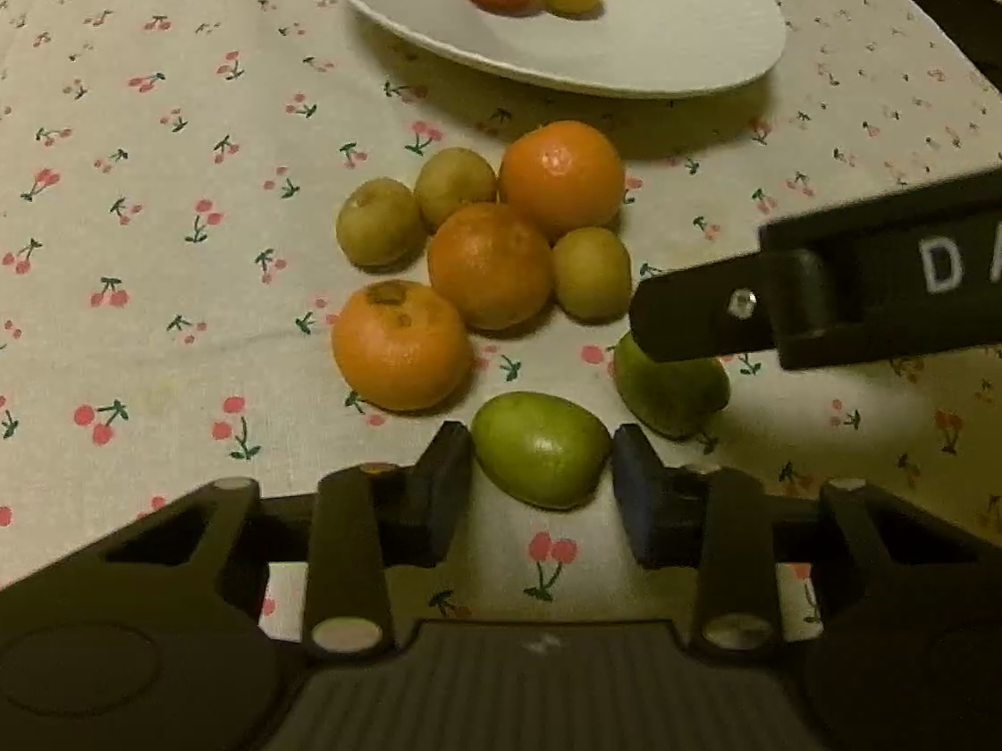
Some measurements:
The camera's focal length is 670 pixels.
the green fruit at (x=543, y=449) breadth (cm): 3.3
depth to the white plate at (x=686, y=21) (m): 0.308
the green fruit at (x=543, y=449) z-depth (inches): 5.8
